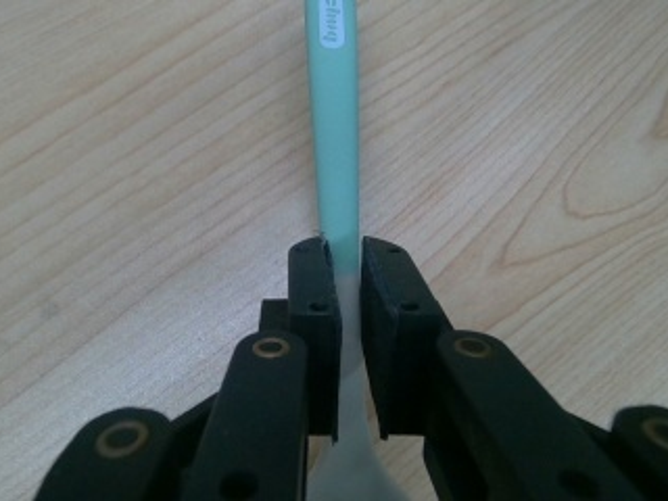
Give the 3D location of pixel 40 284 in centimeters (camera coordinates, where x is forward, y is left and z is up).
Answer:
(12.9, 8.8, -1.0)

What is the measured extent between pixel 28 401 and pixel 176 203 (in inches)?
2.77

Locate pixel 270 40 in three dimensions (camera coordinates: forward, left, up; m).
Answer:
(0.159, 0.023, 0.075)

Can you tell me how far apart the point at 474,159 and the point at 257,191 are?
0.231 feet

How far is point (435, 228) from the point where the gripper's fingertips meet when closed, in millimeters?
44

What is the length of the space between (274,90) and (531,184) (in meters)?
0.089

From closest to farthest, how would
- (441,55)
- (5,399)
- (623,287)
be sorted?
(5,399) < (623,287) < (441,55)

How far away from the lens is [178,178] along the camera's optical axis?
142mm

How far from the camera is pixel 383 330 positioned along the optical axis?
8.4 centimetres

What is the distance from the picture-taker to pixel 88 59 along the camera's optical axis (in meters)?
0.153

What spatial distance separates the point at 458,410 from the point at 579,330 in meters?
0.087

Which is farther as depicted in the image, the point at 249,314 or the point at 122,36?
the point at 122,36

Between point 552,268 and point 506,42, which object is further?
point 506,42

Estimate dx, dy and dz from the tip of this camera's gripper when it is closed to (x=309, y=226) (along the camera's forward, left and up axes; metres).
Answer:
(0.026, 0.008, 0.015)

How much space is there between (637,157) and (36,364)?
195mm

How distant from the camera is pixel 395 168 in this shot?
0.483 feet

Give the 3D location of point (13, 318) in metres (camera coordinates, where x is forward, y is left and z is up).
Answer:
(0.126, 0.095, -0.020)

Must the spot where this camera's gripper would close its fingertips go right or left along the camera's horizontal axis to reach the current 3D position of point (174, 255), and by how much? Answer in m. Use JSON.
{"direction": "left", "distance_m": 0.049}

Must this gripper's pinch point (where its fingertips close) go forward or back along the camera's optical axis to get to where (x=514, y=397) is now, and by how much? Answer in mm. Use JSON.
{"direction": "back", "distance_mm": 52}

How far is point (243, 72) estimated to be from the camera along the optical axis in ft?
0.508

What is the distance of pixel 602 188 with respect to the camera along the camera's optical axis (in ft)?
0.490

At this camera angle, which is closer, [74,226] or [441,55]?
[74,226]

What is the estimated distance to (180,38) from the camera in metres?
0.158

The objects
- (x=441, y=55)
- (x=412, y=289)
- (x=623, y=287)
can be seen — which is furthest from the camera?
(x=441, y=55)

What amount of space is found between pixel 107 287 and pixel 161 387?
0.034 meters

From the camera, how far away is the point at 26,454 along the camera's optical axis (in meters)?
0.115

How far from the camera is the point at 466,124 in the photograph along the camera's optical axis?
15.4cm
